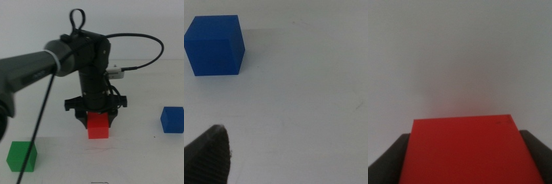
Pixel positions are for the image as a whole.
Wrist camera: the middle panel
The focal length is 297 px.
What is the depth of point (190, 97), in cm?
32.4
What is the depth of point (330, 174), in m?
0.247
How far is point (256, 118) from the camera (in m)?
0.298
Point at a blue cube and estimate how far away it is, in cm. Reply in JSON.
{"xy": [214, 45], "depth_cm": 32.0}
